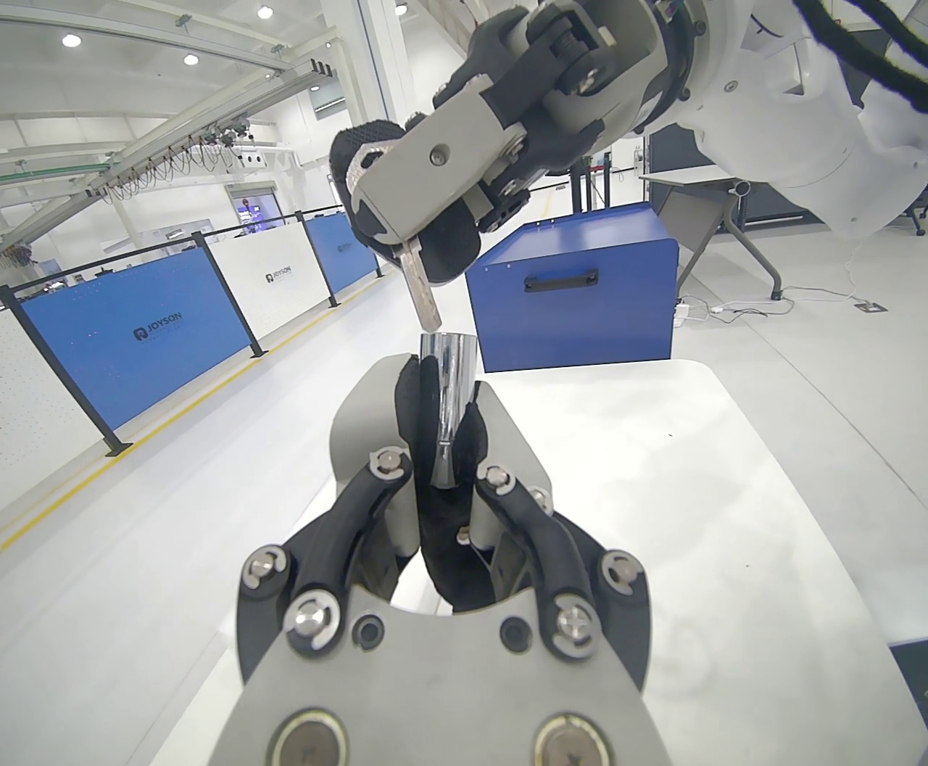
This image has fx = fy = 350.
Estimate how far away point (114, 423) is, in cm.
235.2
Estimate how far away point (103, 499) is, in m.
1.855
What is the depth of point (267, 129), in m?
5.556
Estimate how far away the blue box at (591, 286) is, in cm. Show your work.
Actual size ≈ 39.9 cm
Endpoints: (470, 297), (676, 279)
Size in pixels = √((676 − 470)² + (297 − 279)²) = 207 px
Distance = focal length × actual size ÷ size in pixels = 350 × 39.9 ÷ 207 = 67.5 cm
